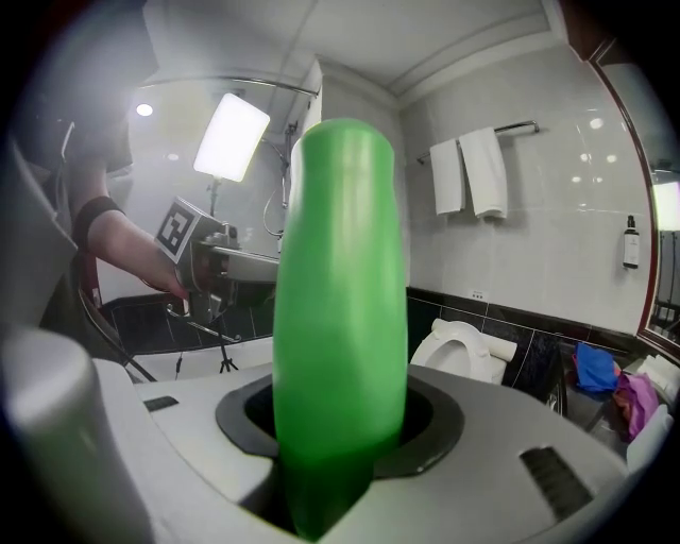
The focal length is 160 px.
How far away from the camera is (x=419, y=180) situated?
2.593ft

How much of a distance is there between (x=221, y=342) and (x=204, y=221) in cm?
97.5

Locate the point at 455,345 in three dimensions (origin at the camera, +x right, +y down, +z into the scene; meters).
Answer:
(0.446, 0.278, 0.515)

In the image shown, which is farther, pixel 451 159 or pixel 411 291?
pixel 411 291

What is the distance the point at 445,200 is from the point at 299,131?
3.340ft

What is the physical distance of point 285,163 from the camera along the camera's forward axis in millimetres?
982

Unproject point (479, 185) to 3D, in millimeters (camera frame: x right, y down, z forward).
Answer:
(550, -352, 465)

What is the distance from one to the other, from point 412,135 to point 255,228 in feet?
3.934

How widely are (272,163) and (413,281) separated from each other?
1.270 meters

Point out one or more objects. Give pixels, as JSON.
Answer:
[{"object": "bottle", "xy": [340, 276]}]

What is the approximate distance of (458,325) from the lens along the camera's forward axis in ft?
1.691

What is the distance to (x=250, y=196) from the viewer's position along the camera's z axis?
3.143 feet

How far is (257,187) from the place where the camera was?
0.969 metres

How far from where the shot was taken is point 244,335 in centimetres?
119.3

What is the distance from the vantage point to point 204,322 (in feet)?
0.544

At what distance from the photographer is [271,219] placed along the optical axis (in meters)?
1.049

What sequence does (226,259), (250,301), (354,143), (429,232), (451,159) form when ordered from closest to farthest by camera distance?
1. (354,143)
2. (226,259)
3. (250,301)
4. (451,159)
5. (429,232)

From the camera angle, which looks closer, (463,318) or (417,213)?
(463,318)
